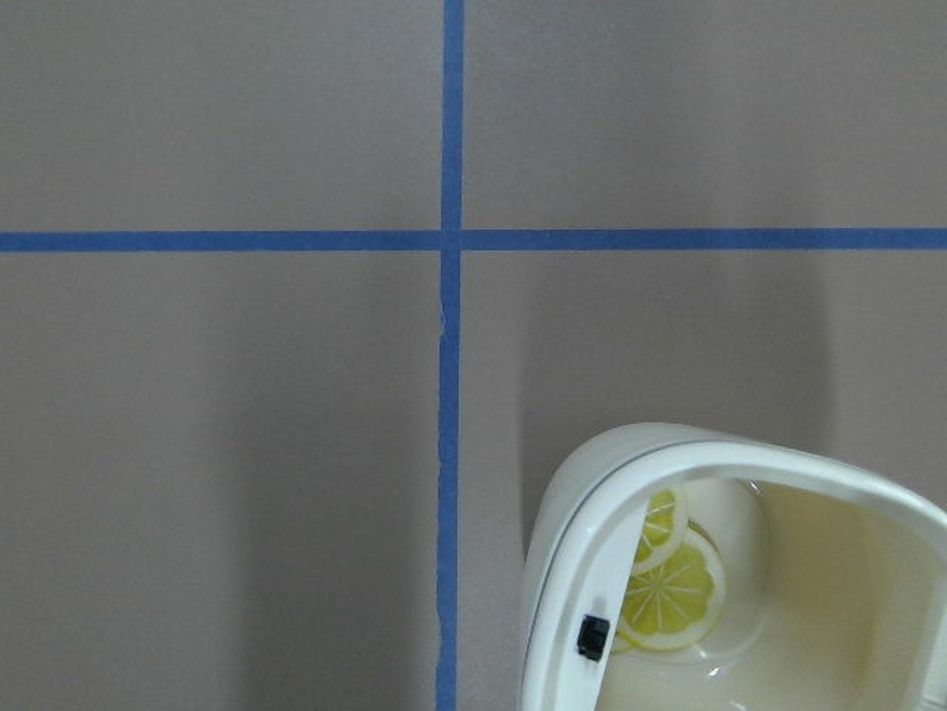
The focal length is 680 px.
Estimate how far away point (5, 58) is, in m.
0.35
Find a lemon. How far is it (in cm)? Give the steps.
Pixel: (672, 606)
Edge pixels: (617, 649), (719, 559)
Size in the image = √((719 - 617)² + (649 - 559)²) = 136 px
True size ≈ 6.3 cm
Depth = focal length · true size / size in the image = 680 · 6.3 / 136 = 31.5 cm
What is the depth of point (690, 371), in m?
0.33
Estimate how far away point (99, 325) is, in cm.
34.5
